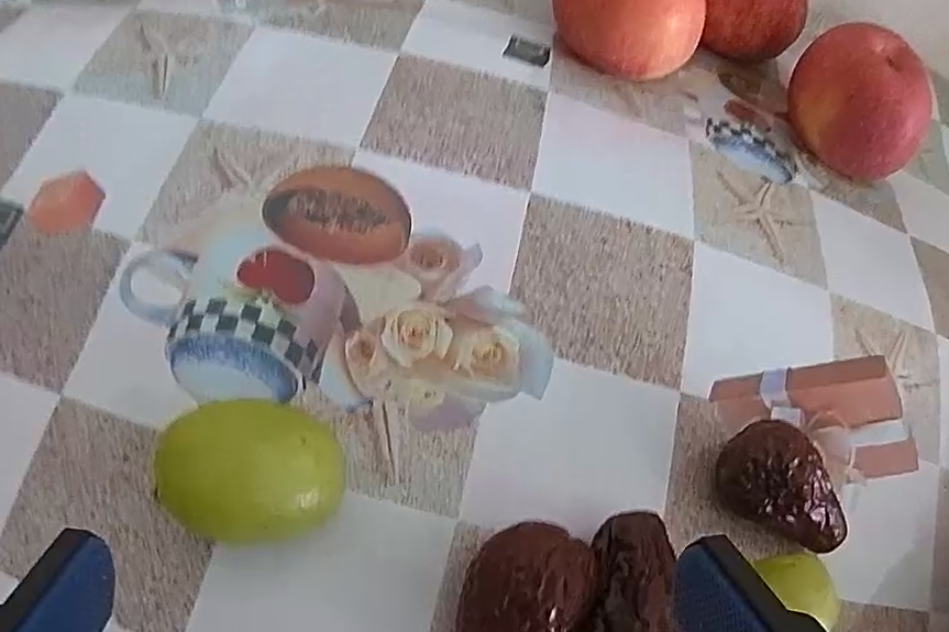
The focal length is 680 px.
- If this photo were flipped top to bottom, would the small green fruit at column 802, row 581 appear to the right or left of the green pear-shaped fruit at column 245, row 473?
(A) right
(B) left
- (A) right
- Suppose the green pear-shaped fruit at column 245, row 473 leans over sideways onto the small green fruit at column 802, row 581. Which side of the green pear-shaped fruit at column 245, row 473 should be propped, left or right, camera's view?
(A) left
(B) right
- (B) right
